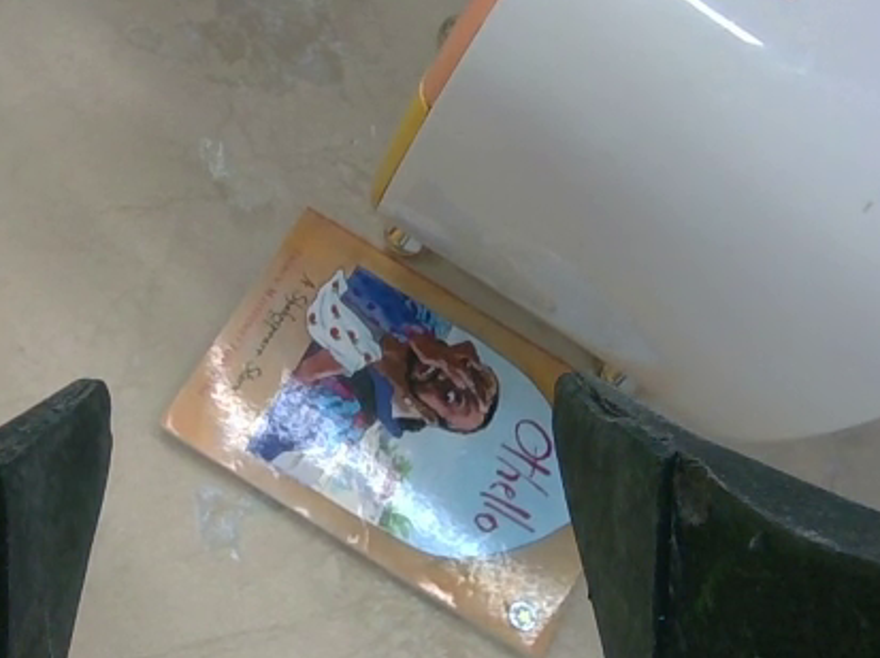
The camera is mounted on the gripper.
jaw tips to the book at (354, 392) forward along the gripper's pointing direction (millimetres): 130
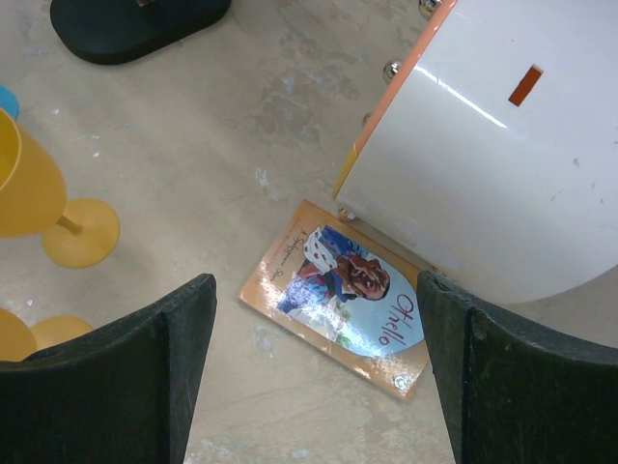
jaw tips to the book at (342, 292) forward along the gripper's pointing direction (millimetres): 122
